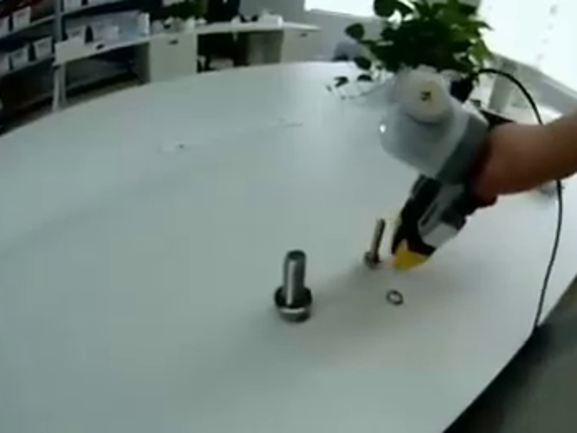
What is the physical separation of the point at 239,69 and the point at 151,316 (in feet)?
3.492

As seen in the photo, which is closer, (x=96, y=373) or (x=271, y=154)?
(x=96, y=373)

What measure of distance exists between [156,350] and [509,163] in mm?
334

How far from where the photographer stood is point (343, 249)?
0.403 metres

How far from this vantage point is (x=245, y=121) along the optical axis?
733 mm

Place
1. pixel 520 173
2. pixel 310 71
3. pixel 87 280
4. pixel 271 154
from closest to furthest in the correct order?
1. pixel 520 173
2. pixel 87 280
3. pixel 271 154
4. pixel 310 71

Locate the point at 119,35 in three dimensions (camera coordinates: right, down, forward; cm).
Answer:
(-155.5, -169.4, 265.7)

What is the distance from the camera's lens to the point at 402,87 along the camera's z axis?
233 mm

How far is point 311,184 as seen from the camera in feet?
1.711

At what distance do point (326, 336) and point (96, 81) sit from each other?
5.327 m

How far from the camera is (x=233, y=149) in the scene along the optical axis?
2.018 feet

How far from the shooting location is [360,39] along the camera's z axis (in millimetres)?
921

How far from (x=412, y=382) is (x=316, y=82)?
38.31 inches

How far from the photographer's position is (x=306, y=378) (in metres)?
0.268

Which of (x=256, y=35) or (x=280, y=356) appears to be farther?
(x=256, y=35)

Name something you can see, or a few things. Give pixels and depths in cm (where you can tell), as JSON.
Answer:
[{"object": "white round table", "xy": [126, 338], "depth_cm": 29.4}, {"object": "steel threaded stud", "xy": [291, 285], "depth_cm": 30.1}, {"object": "small metal washer ring", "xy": [395, 296]}]

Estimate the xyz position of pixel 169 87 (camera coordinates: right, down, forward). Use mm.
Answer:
(-365, -400, 991)

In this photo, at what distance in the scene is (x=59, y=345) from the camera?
0.927ft
